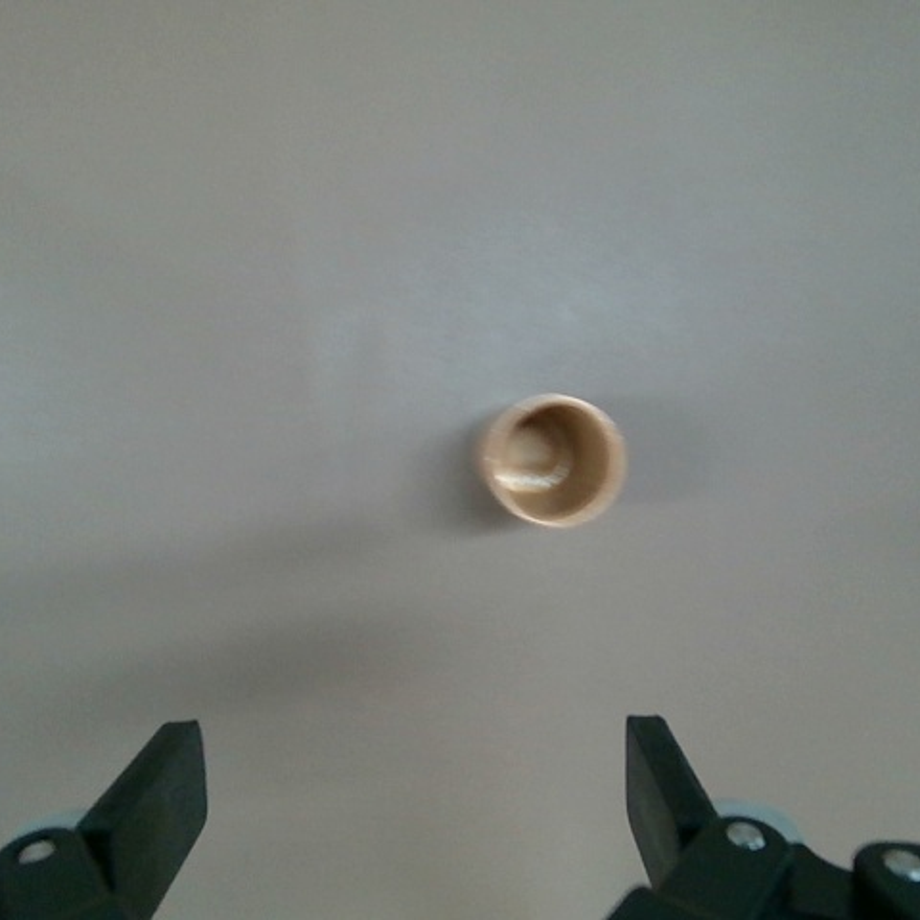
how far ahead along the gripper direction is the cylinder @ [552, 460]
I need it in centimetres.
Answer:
40 centimetres
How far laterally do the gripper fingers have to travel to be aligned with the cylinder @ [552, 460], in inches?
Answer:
right: 3 inches
